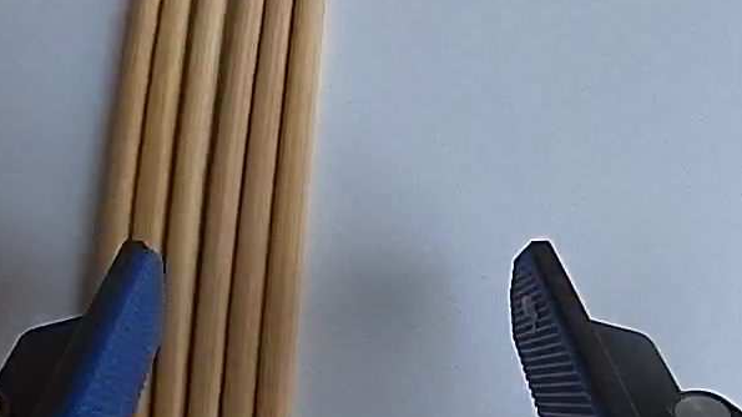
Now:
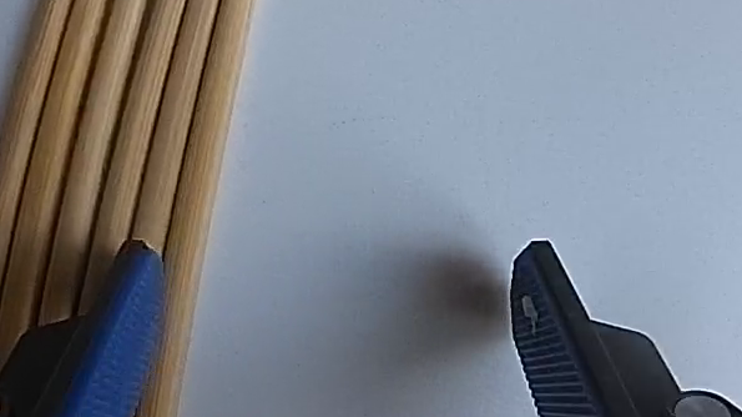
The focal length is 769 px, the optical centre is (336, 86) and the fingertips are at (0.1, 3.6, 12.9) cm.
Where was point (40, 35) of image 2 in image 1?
[129, 72]
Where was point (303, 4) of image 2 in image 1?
[369, 17]
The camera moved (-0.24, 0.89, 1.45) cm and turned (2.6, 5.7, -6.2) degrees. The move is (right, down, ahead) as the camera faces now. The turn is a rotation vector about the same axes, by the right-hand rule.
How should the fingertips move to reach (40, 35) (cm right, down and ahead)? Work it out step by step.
Same point in image 1: (129, 72)
Lens distortion: significant, but it mostly cancels in the depth
Corrected for the turn = (129, 72) rotated by (-2.6, -5.7, 6.2) degrees = (46, 80)
Parallax in y = 80 - 35 = 45 px
Pixels from centre = 80 - 86 = -6 px
Depth = (focal length · move down - pixels from centre · move ahead) / parallax = (769 · 0.89 - (-6) · 1.45) / 45 = (684.41 - (-8.7)) / 45 = 693.11 / 45 = 15.4 cm
Right of the camera ≈ -6.3 cm
Down from the camera ≈ -1.1 cm
From the fingertips = (right, down, depth) - fingertips = (-6.3, -1.1, 15.4) - (0.1, 3.6, 12.9) = (-6.4, -4.7, 2.5) cm
Between the fingers? no
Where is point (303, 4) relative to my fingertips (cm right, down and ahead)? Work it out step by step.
Same point in image 1: (369, 17)
Lens distortion: small
Corrected for the turn = (369, 17) rotated by (-2.6, -5.7, 6.2) degrees = (298, 52)
Parallax in y = 52 - 4 = 48 px
Pixels from centre = 52 - 86 = -34 px
Depth = (focal length · move down - pixels from centre · move ahead) / parallax = (769 · 0.89 - (-34) · 1.45) / 48 = (684.41 - (-49.3)) / 48 = 733.71 / 48 = 15.3 cm
Right of the camera = (x - centre x) · depth / focal length = (303 - 336) · 15.3 / 769 = -0.7 cm
Down from the camera = (y - centre y) · depth / focal length = (4 - 86) · 15.3 / 769 = -1.6 cm
From the fingertips = (right, down, depth) - fingertips = (-0.7, -1.6, 15.3) - (0.1, 3.6, 12.9) = (-0.8, -5.2, 2.4) cm
Between the fingers? no
